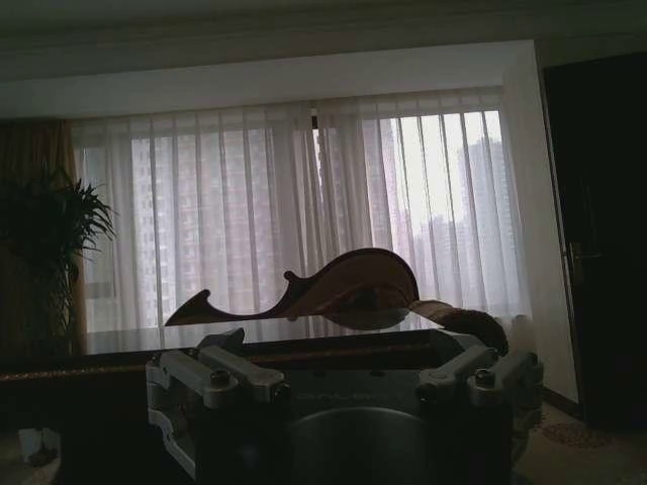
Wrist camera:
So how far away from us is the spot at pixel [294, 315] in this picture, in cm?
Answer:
246.3 centimeters or so.
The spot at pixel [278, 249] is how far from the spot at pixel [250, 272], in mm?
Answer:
It comes to 290 millimeters.
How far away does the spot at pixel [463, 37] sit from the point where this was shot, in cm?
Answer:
Roughly 233.2 centimeters from the viewpoint.
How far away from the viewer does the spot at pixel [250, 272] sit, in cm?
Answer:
About 314.1 centimeters.
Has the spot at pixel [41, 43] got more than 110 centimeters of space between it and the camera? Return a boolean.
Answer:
True
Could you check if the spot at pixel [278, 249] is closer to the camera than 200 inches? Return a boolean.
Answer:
True
